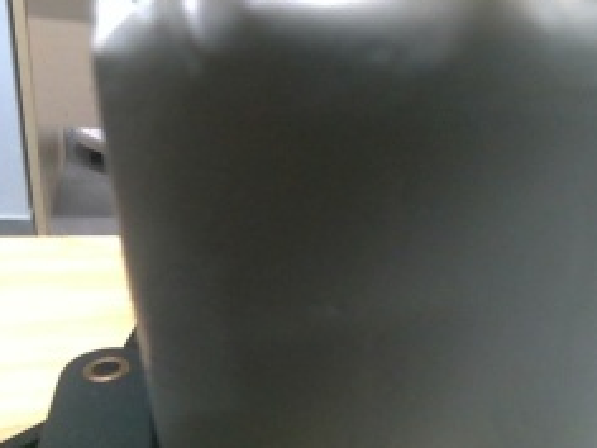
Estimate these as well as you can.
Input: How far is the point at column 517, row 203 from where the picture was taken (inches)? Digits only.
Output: 2.0
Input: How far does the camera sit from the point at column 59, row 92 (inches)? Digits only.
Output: 51.3
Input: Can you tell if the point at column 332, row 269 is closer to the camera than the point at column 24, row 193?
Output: Yes
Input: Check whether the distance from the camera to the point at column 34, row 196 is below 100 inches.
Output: Yes
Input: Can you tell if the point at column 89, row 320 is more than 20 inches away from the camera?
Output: No
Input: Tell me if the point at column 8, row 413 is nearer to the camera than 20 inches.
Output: Yes
